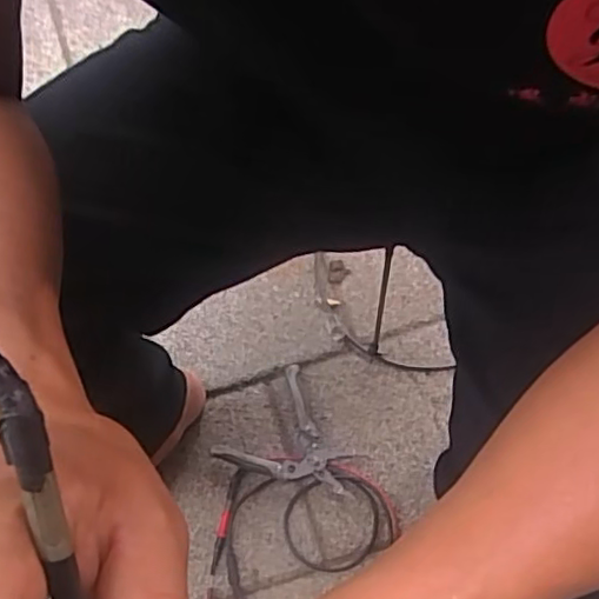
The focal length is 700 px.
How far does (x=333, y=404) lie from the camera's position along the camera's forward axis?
868 millimetres

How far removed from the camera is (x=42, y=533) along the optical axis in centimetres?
17.1

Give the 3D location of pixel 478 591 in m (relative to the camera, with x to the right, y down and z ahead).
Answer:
(0.064, 0.105, 0.232)

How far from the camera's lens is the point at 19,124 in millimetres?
372

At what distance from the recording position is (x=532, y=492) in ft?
0.836

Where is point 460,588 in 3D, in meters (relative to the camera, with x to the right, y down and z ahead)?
(0.058, 0.104, 0.232)

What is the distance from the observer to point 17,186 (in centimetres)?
34.5

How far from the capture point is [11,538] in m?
0.166

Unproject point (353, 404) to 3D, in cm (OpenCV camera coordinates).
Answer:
(6.9, 14.0, 86.8)

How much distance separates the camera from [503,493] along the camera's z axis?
25.7cm

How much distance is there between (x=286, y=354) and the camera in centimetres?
89.8

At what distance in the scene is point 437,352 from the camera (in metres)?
0.888
